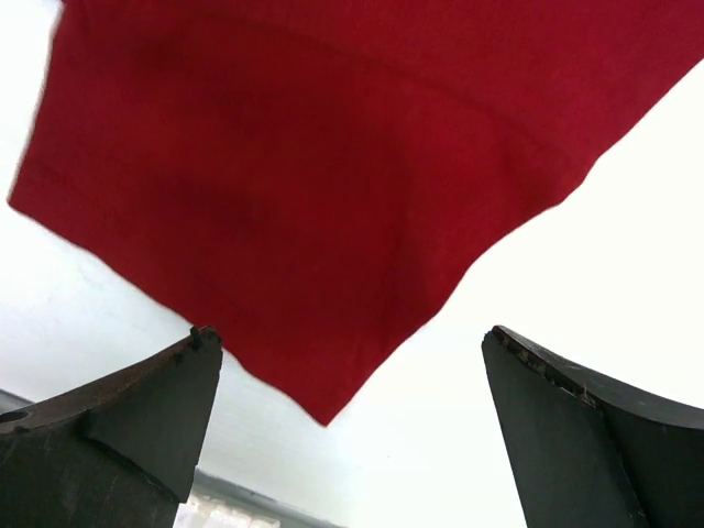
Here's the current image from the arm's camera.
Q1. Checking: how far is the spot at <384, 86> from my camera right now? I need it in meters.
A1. approx. 0.174 meters

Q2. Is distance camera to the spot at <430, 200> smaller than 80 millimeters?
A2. no

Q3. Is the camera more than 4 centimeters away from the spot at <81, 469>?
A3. yes

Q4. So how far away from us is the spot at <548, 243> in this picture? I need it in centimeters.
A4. approx. 20.1 centimeters

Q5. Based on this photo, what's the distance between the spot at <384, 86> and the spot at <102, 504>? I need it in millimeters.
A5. approx. 161 millimeters

